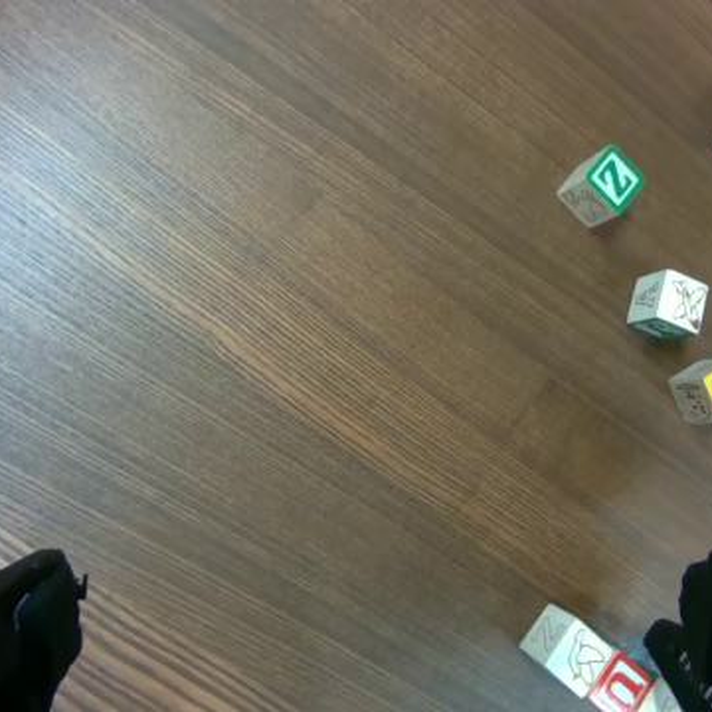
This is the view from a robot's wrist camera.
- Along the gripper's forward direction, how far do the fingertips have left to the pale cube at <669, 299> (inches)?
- 10.6 inches
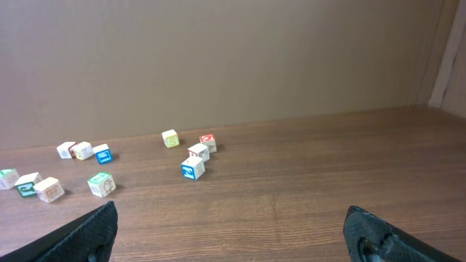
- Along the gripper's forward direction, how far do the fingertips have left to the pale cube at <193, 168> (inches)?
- 11.4 inches
